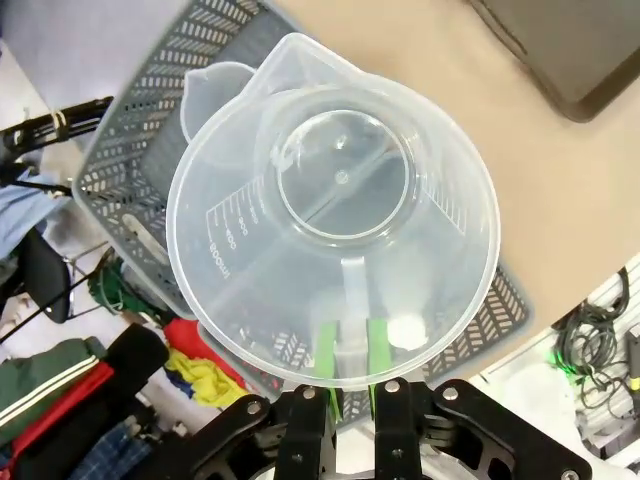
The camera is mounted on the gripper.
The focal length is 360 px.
What's the distance to the spot at (630, 306) from the camera position?
Answer: Around 53.9 cm.
In this picture, how far from the camera is the spot at (89, 422)?
Answer: Around 88.3 cm.
What distance is there between the spot at (89, 422) and the spot at (569, 29)?
Answer: Around 143.0 cm.
i need the depth for the spot at (564, 166)
Answer: Around 36.3 cm.
What's the z-distance of the spot at (546, 140) from the camera?
Answer: Around 35.8 cm.
Answer this for the image: the spot at (224, 442) closer to the camera than the spot at (457, 56)? True or false?
Answer: True.
